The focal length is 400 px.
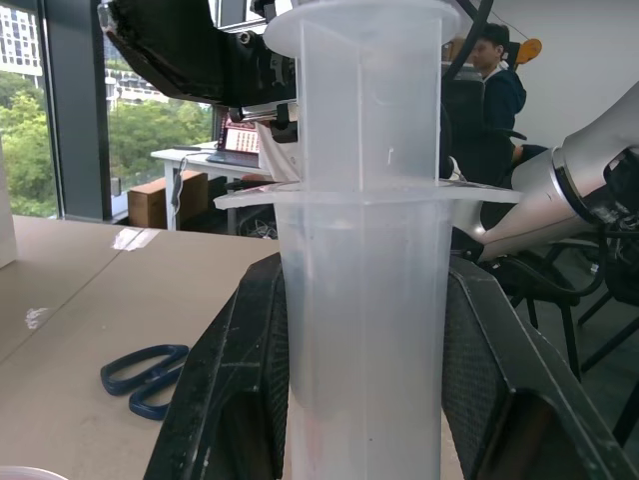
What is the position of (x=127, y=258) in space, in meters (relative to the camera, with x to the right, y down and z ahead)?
(-0.257, 0.027, 0.523)

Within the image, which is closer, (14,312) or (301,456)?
(301,456)

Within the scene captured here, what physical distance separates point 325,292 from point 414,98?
40 millimetres

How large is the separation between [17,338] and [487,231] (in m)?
0.412

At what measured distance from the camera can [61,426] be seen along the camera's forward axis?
0.876 ft

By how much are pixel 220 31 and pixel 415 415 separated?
0.589 ft

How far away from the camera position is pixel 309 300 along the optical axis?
0.256 ft

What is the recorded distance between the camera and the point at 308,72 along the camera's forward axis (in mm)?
72

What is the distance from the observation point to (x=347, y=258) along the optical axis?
0.240ft

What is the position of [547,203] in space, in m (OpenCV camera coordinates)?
(0.158, -0.024, 0.273)

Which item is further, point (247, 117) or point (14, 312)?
point (14, 312)

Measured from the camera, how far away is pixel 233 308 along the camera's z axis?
0.073 meters

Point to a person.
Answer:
(494, 75)

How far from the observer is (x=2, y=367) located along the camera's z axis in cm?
31.2

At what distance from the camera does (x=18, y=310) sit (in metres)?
0.387

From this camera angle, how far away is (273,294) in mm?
77

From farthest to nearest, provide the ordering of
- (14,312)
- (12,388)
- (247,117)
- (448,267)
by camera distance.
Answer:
(14,312) > (12,388) > (247,117) > (448,267)

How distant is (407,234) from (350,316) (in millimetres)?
19
